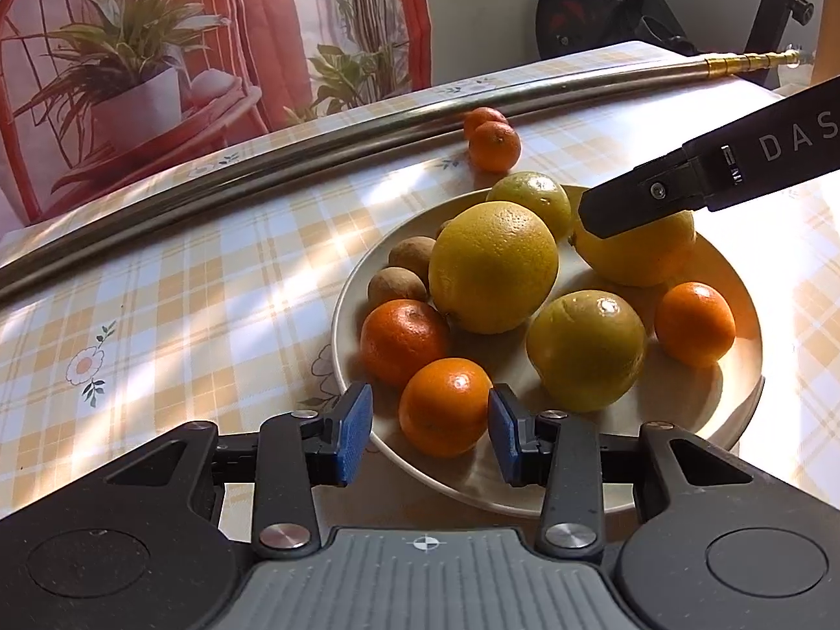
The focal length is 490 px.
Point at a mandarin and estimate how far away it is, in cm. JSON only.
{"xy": [446, 406], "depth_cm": 14.4}
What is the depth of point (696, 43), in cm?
110.7
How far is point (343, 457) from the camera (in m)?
0.099
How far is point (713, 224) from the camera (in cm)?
27.9
